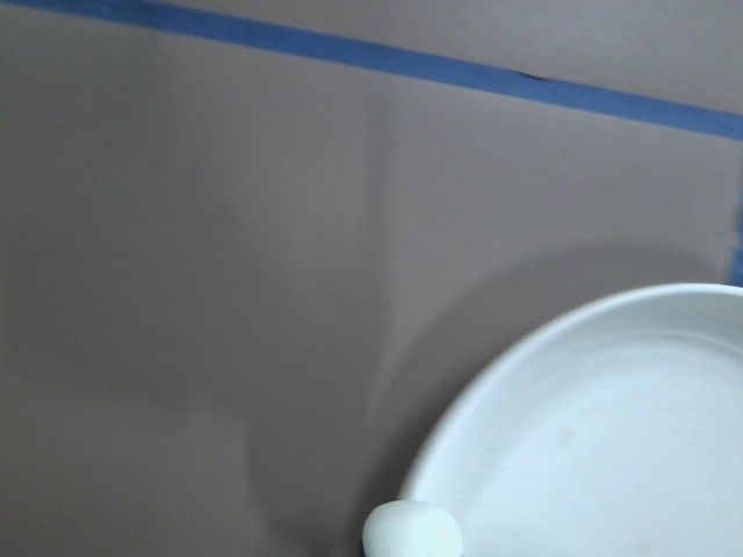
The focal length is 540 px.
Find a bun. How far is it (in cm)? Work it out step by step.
Position in the image: (411, 533)
Edge pixels: (363, 528), (459, 528)
Span in pixels = 459 - 363 = 96 px
True span: about 2.7 cm
Distance = focal length * true span / span in pixels = 540 * 2.7 / 96 = 15.2 cm
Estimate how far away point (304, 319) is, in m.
0.20
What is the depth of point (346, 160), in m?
0.20
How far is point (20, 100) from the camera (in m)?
0.19
